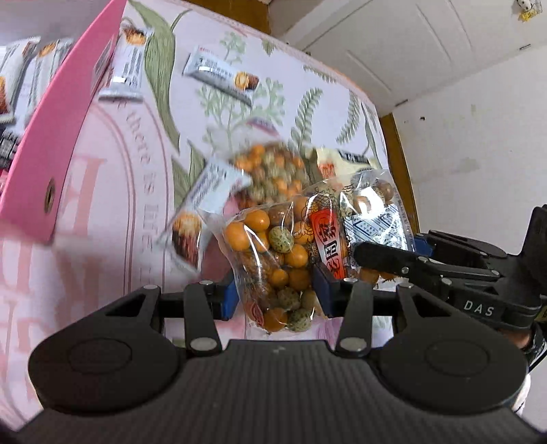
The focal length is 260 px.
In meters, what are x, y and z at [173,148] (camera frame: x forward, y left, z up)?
(0.230, 0.101, 0.061)

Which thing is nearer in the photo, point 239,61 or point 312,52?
point 239,61

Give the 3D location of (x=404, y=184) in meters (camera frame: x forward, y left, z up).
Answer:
(1.566, -0.860, 0.175)

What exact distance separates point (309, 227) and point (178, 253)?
10.7 centimetres

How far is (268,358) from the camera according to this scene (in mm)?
54

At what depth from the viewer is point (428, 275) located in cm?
13.0

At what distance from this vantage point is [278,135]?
322mm

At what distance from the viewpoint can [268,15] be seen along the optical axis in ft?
4.045

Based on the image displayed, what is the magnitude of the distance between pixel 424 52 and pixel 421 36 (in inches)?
5.06

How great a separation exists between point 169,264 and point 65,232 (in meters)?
0.097

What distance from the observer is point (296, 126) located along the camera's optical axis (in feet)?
1.140

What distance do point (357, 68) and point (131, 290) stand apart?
1548 mm

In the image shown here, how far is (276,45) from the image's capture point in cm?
39.6

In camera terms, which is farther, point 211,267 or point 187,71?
point 187,71

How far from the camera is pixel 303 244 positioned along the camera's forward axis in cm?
16.3

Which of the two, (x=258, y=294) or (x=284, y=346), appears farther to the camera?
(x=258, y=294)

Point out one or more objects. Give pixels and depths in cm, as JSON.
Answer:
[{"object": "blurred white bar", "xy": [202, 212], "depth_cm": 20.1}]

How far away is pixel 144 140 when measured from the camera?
0.703 feet
